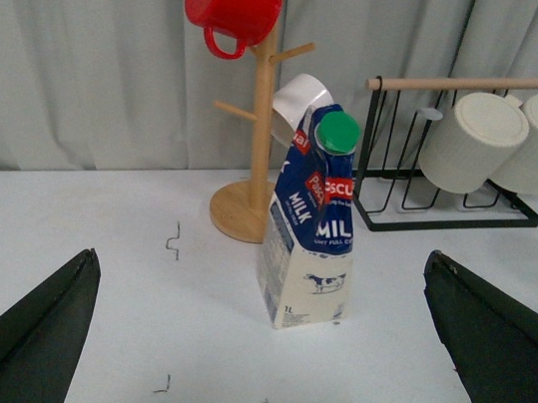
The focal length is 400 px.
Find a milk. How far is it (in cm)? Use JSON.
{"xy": [314, 223], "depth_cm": 30.6}
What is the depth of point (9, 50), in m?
0.488
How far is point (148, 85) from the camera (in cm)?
52.6
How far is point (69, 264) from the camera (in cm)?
9.1
